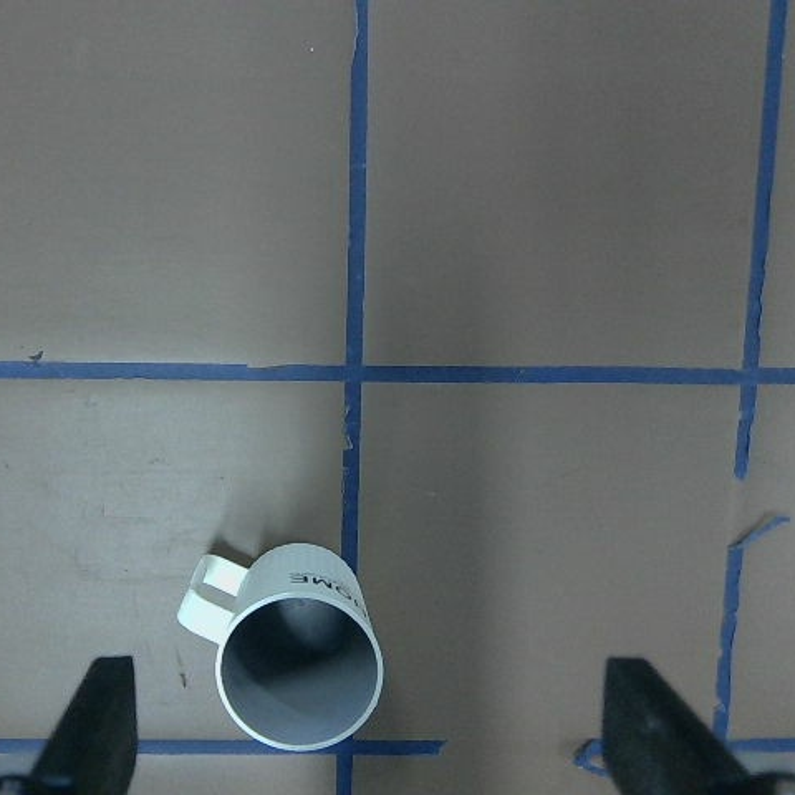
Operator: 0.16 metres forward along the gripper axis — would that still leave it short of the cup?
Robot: Yep
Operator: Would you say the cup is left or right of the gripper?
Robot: left
